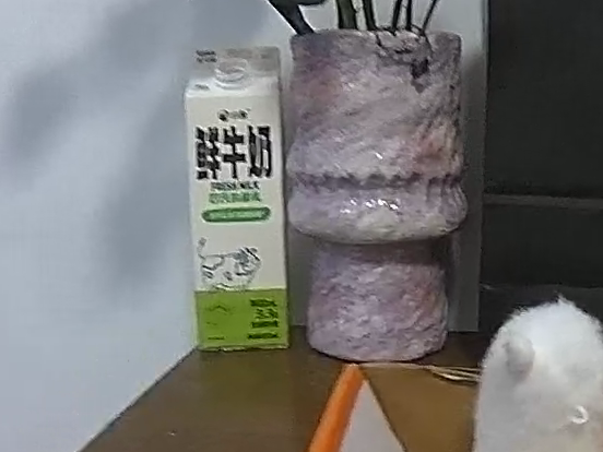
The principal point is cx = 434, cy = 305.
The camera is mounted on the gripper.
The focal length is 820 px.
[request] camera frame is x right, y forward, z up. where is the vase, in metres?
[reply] (-0.032, 0.556, 0.094)
